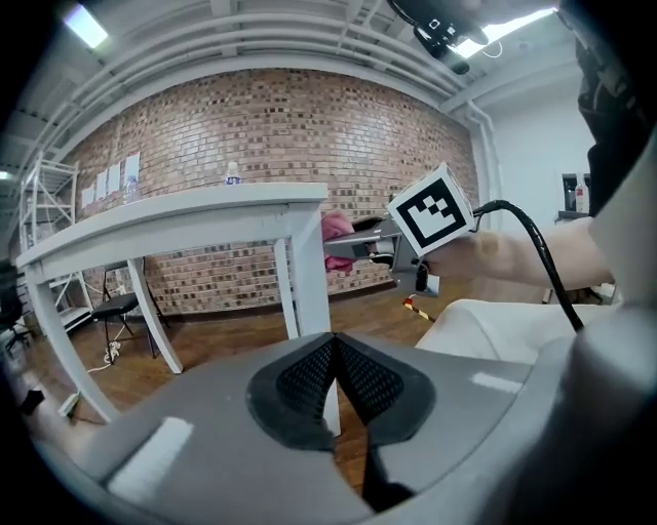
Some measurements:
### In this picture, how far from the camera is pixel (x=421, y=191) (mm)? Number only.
121

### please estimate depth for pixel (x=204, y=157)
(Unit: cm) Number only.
91.6

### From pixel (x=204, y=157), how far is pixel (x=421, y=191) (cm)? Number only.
156.0

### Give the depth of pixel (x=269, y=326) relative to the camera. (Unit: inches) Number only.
43.0

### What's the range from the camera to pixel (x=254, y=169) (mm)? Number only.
1060

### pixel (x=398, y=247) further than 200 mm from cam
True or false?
false

